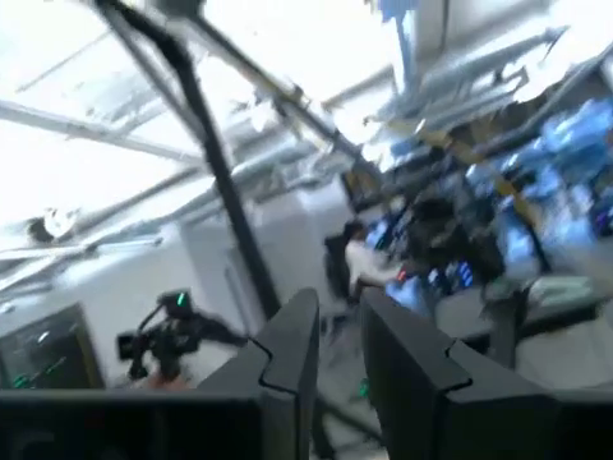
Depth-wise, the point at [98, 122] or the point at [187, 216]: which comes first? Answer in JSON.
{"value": "point at [98, 122]"}

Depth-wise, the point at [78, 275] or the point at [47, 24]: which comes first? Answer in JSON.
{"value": "point at [47, 24]"}

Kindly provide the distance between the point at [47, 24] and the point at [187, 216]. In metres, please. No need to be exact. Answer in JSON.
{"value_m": 3.5}

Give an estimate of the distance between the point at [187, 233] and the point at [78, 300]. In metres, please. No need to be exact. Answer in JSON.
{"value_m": 1.7}

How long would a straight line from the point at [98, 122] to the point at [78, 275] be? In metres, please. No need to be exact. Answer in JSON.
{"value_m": 2.9}

